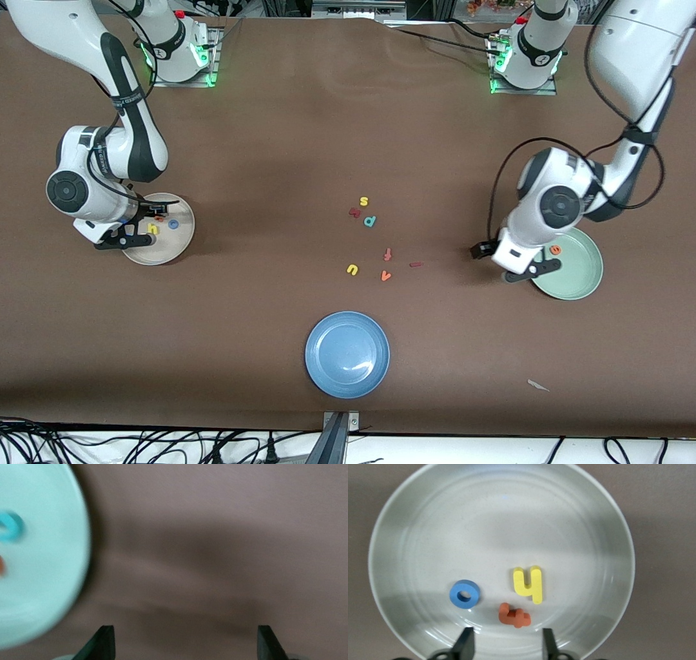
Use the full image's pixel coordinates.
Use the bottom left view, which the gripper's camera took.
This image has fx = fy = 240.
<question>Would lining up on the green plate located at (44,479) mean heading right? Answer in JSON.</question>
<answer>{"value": false}</answer>
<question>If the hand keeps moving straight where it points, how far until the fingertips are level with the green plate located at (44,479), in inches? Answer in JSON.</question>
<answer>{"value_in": 1.4}</answer>
